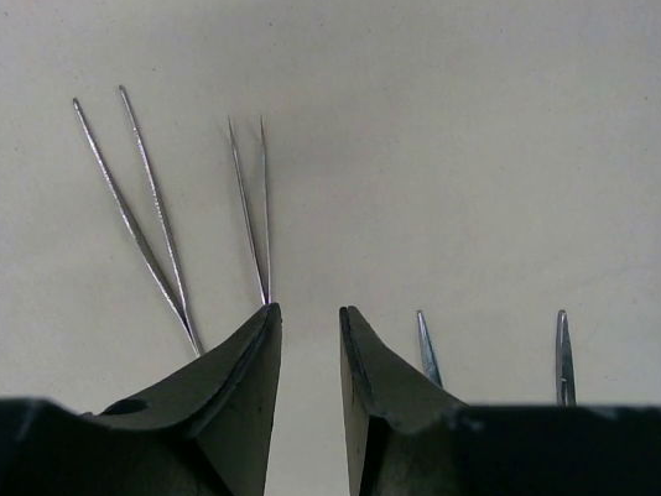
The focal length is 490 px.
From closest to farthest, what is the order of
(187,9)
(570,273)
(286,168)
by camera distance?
(187,9) → (286,168) → (570,273)

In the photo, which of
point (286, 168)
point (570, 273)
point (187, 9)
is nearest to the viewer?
point (187, 9)

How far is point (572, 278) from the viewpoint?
25.9cm

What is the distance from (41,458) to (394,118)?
20.8 cm

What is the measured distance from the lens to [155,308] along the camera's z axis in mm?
240

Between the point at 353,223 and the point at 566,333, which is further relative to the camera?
the point at 566,333

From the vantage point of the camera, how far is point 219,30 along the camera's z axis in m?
0.20

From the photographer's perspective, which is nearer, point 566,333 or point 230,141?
point 230,141

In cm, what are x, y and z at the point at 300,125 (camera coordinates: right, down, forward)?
(-1.4, -5.4, 21.8)

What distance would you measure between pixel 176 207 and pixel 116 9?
3.30 inches

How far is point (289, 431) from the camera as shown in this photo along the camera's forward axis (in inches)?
10.77

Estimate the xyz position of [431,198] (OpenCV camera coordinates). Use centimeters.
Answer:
(4.9, -2.4, 23.6)

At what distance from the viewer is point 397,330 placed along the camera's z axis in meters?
0.26

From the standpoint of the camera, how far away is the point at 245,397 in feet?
0.28

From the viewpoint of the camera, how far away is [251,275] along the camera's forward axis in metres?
0.24

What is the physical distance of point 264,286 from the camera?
0.24 m

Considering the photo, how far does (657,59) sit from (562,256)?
10.0 cm

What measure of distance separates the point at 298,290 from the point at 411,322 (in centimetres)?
6.3

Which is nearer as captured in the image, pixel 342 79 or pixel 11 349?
pixel 342 79

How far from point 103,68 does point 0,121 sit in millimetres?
50

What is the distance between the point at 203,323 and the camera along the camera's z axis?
9.67 inches

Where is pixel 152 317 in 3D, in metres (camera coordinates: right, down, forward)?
(-0.089, 0.035, 0.242)

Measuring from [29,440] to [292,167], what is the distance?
19.9 centimetres
